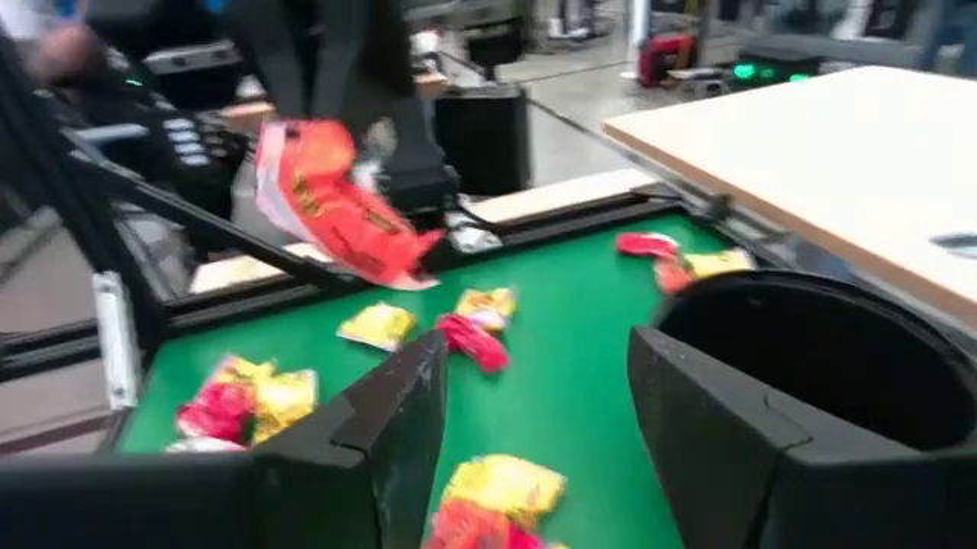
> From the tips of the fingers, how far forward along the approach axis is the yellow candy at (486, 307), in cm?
41.2
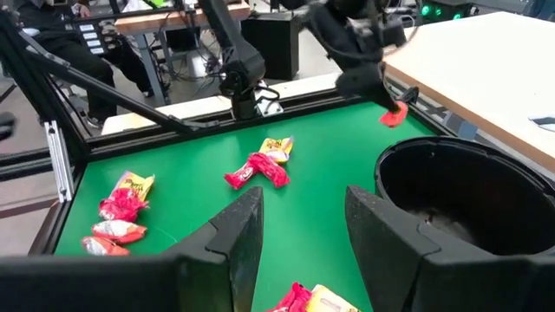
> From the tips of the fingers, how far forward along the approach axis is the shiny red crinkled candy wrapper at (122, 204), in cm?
30.0
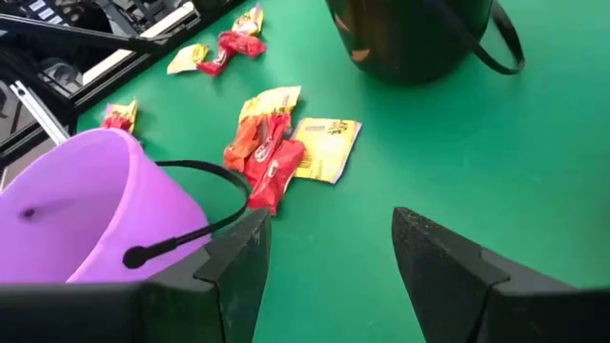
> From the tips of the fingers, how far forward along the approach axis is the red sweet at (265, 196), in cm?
19.0
